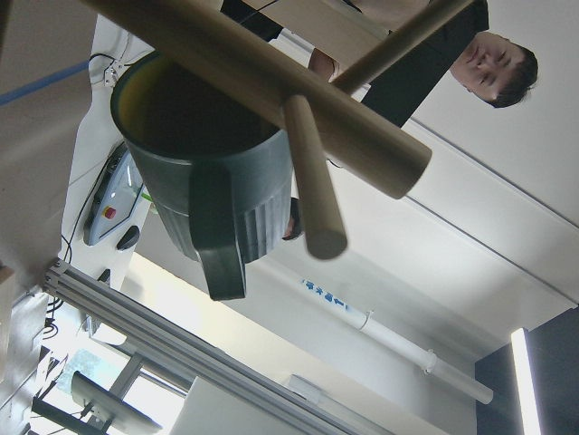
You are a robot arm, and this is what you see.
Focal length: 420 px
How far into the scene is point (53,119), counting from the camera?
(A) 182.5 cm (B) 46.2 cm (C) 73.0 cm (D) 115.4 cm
(B) 46.2 cm
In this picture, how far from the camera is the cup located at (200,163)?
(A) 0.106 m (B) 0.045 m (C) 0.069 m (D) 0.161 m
(D) 0.161 m
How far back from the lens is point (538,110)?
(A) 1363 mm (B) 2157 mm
(B) 2157 mm
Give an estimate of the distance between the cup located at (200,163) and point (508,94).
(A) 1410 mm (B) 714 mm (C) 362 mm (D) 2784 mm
(A) 1410 mm
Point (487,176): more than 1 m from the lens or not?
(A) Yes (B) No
(A) Yes
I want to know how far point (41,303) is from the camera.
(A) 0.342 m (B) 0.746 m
(B) 0.746 m
